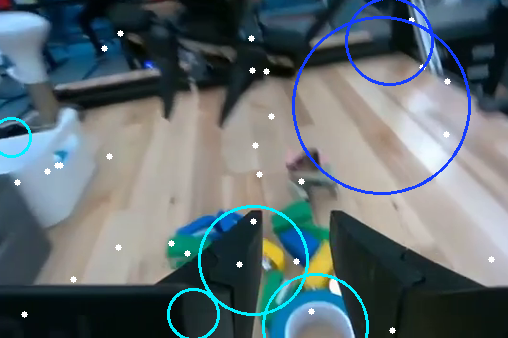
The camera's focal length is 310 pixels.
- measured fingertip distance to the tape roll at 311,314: 0.125 m
